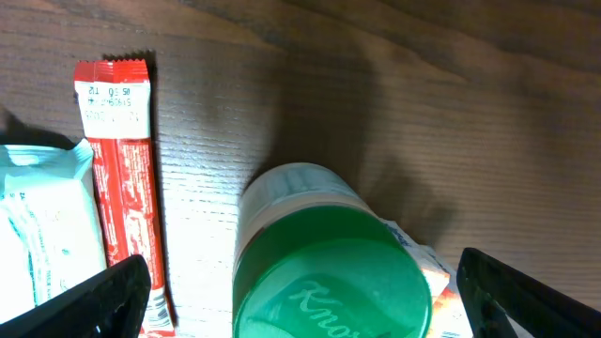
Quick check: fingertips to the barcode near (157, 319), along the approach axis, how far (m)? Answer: 0.047m
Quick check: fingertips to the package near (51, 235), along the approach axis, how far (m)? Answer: 0.039m
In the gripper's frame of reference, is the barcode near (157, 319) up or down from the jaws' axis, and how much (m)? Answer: down: 0.078m
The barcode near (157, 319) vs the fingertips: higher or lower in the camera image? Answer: lower
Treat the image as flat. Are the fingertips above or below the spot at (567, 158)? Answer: below
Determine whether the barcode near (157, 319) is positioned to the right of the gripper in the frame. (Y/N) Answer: N
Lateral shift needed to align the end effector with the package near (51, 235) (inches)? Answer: left: 4.4in
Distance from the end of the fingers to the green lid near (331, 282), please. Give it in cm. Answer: 1.3cm
